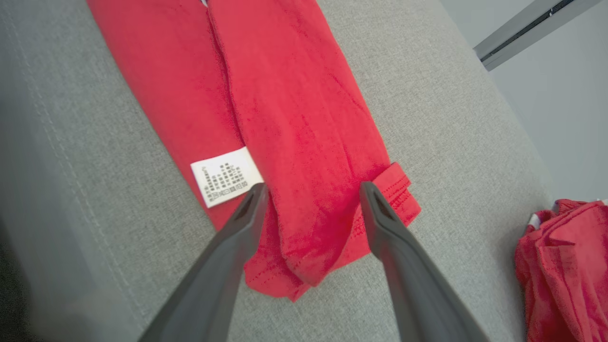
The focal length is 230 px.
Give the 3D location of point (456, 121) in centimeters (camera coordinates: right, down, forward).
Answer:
(15.4, -4.8, 23.2)

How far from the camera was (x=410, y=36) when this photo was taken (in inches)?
9.60

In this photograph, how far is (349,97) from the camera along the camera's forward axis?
0.537 feet

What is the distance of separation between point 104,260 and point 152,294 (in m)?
0.035

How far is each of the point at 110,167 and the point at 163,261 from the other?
0.213ft

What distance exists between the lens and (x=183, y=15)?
15.3 cm

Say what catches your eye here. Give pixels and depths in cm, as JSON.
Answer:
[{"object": "label", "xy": [227, 177], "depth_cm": 12.6}, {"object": "red hem", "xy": [358, 244], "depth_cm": 13.7}]

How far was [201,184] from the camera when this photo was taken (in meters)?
0.120

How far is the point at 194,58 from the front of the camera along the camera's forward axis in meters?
0.147

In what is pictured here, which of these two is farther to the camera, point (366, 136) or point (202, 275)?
point (366, 136)

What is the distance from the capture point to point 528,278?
0.192 m

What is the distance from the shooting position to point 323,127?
150 mm

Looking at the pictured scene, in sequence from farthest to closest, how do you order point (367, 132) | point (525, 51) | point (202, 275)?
point (525, 51)
point (367, 132)
point (202, 275)

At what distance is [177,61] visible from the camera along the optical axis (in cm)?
14.4

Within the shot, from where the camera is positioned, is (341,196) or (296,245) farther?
(341,196)

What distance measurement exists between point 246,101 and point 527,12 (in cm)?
72.4

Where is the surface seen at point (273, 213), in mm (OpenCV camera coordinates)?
(-16, 25, 131)

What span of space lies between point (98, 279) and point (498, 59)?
2.752 feet
